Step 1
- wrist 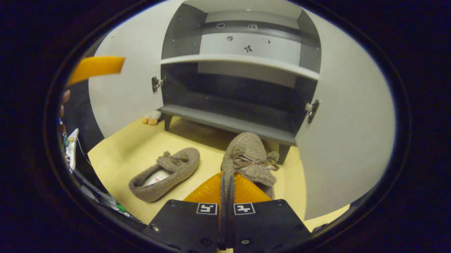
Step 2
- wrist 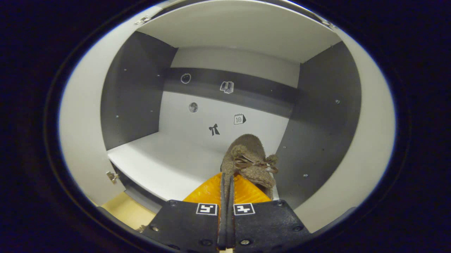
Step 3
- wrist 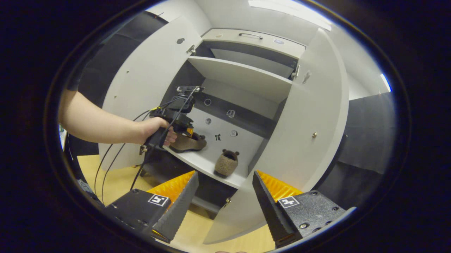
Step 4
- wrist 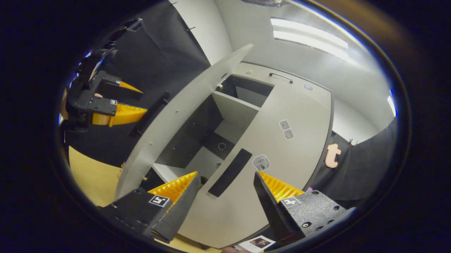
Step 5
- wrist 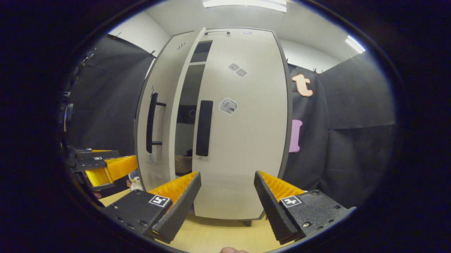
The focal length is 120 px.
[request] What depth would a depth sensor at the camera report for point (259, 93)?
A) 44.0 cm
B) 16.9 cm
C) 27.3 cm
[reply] C)
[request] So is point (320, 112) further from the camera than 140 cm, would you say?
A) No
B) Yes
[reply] A)
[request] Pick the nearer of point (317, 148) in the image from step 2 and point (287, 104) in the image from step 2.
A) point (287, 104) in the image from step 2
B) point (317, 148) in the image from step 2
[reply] B)
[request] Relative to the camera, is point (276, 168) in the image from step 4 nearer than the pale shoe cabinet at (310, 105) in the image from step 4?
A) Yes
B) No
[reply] A)
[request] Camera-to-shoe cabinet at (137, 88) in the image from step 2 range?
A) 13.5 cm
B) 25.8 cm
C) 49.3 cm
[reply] B)
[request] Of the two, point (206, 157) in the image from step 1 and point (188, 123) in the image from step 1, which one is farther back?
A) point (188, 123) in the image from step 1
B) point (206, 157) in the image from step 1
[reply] A)
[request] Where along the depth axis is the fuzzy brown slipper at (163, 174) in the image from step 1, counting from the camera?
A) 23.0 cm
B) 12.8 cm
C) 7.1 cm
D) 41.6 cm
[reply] A)
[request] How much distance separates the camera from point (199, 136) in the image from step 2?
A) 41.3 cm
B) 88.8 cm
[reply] A)
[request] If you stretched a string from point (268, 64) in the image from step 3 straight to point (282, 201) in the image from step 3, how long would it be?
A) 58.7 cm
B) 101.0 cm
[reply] A)
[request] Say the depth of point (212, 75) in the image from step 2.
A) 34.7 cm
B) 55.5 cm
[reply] A)
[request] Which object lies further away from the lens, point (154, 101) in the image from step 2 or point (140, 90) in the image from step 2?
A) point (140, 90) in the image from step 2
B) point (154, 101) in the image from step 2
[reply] B)
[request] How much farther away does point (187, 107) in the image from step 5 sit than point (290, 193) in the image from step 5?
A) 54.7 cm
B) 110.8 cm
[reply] A)
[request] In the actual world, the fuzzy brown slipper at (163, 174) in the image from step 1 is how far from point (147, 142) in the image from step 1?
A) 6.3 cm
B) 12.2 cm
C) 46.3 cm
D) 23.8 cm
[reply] D)
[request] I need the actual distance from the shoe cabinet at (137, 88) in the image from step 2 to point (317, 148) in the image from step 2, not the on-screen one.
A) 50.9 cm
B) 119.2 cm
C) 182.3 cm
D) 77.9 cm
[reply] A)
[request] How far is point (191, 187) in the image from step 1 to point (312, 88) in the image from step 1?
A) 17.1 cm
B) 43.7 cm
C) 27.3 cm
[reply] B)
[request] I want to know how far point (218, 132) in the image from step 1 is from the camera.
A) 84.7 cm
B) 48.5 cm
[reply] B)
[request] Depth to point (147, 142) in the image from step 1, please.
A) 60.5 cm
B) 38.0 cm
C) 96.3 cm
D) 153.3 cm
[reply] B)
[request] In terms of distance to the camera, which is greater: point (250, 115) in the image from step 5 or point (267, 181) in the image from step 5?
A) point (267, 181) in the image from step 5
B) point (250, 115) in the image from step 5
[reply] B)
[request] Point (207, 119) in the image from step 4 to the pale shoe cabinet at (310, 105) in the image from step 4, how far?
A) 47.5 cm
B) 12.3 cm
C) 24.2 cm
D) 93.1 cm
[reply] A)
